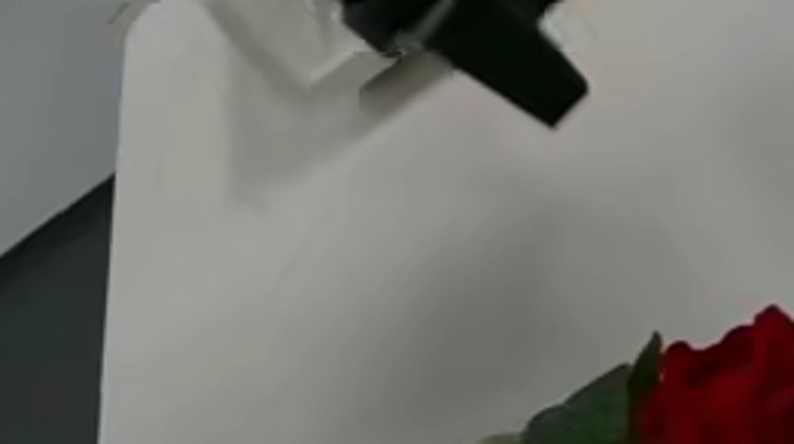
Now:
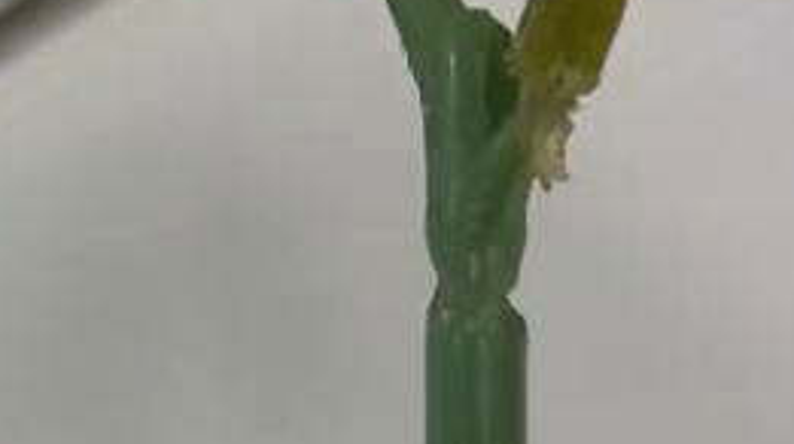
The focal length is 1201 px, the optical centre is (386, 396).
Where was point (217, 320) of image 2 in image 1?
[700, 308]
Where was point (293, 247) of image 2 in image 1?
[776, 242]
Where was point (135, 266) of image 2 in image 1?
[621, 250]
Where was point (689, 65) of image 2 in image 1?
out of view
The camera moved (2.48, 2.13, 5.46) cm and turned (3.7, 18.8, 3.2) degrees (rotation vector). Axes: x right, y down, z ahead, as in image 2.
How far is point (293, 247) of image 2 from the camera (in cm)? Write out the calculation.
Same point in image 1: (776, 242)
Lens distortion: small
Without the rotation = (776, 242) rotated by (-3.7, -18.8, -3.2) degrees = (362, 317)
Shift in y = 317 - 247 = 70 px
Pixels from centre = 317 - 396 = -79 px
Depth = (focal length · move down - pixels from centre · move ahead) / shift = (1201 · 2.13 - (-79) · 5.46) / 70 = (2558.13 - (-431.34)) / 70 = 2989.47 / 70 = 42.7 cm
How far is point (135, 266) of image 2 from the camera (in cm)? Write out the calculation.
Same point in image 1: (621, 250)
Lens distortion: small
Without the rotation = (621, 250) rotated by (-3.7, -18.8, -3.2) degrees = (217, 328)
Shift in x = 217 - 135 = 82 px
Pixels from centre = 217 - 386 = -169 px
Depth = (focal length · move right - pixels from centre · move ahead) / shift = (1201 · 2.48 - (-169) · 5.46) / 82 = (2978.48 - (-922.74)) / 82 = 3901.22 / 82 = 47.6 cm
